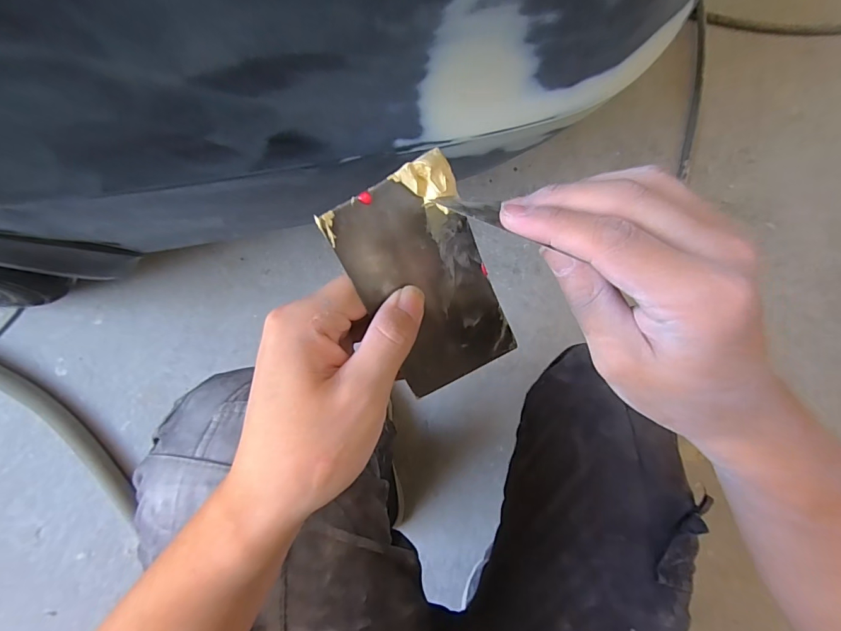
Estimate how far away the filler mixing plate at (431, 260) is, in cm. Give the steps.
Opposite edges: (373, 185), (447, 385)
Physical size ≈ 11.2 cm
Size in the image = √((447 − 373)² + (385 − 185)²) = 213 px
Focal length ≈ 420 px
Depth = focal length × physical size / size in the image = 420 × 11.2 / 213 = 22.1 cm
